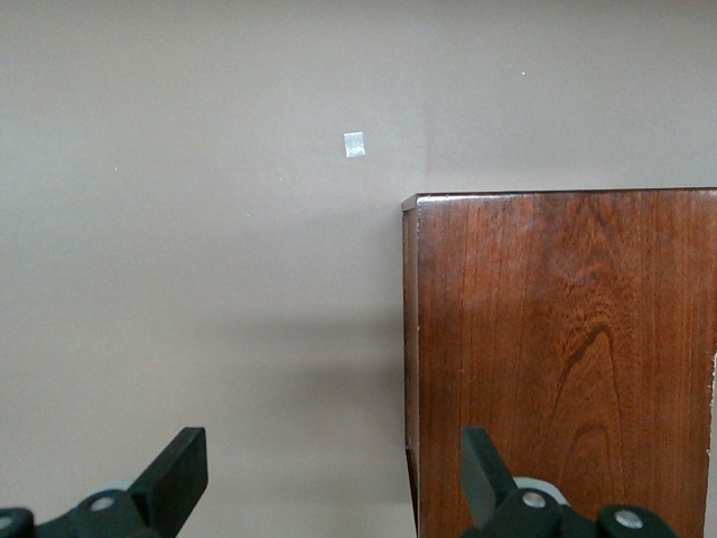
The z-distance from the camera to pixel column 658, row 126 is 54.3 centimetres.
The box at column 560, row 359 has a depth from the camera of 37.0 centimetres.
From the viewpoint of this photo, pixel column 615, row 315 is 36.4 centimetres away.
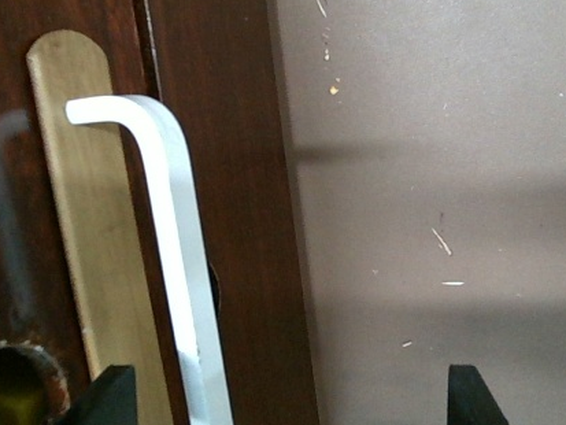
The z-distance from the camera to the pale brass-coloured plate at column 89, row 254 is 16.5 centimetres.
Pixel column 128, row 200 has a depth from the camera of 18.0 centimetres.
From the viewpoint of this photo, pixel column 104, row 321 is 16.9 centimetres away.
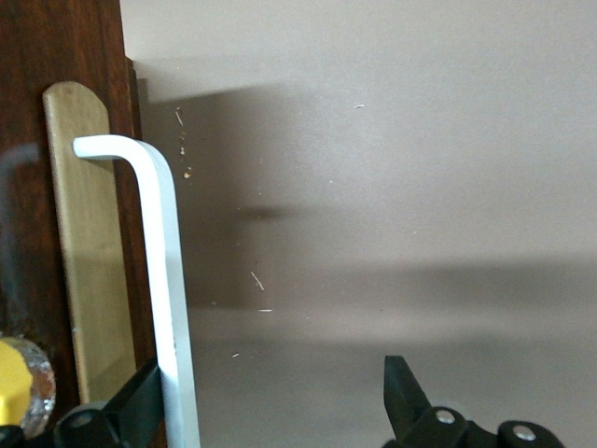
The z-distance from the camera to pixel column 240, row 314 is 28.7 centimetres.
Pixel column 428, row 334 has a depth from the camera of 25.6 centimetres.
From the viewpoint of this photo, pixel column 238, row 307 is 28.7 centimetres away.
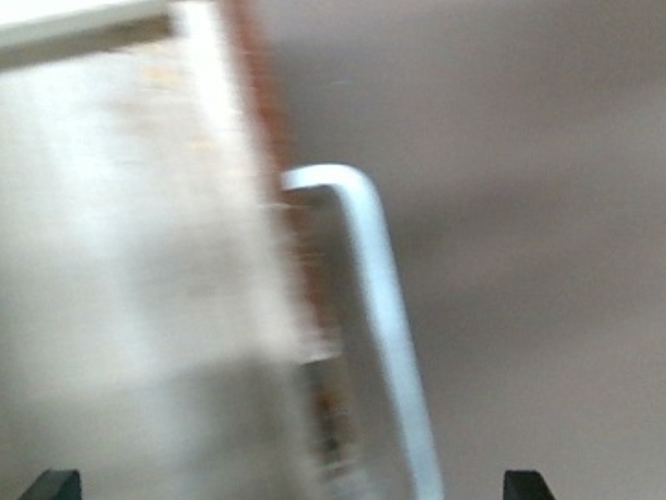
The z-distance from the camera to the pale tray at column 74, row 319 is 29.8 centimetres.
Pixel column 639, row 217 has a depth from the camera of 46.8 centimetres.
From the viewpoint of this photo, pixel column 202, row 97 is 28.8 centimetres away.
